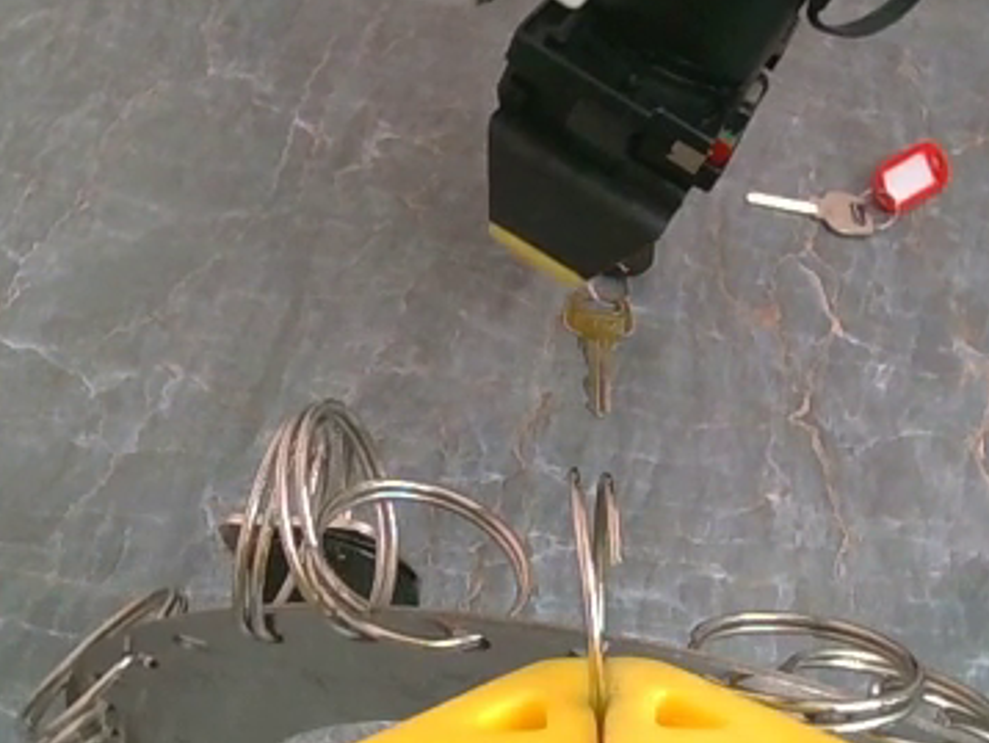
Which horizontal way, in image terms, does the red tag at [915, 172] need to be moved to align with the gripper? Left
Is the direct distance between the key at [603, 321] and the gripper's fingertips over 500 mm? No
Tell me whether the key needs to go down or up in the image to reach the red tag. Up
